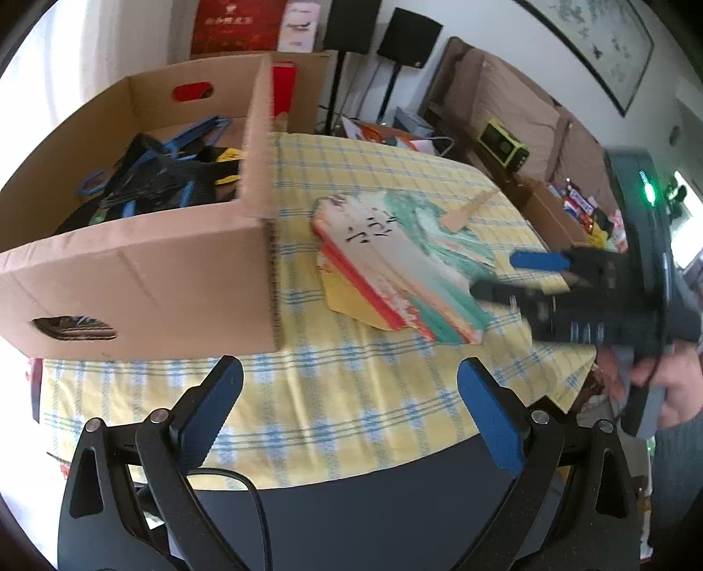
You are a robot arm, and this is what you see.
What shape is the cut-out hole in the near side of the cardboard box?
A long rounded oval
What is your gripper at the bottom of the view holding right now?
Nothing, it's open and empty
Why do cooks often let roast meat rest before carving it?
So it keeps more of its juices
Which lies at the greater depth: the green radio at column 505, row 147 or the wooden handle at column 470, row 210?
The green radio.
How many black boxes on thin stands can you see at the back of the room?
Two
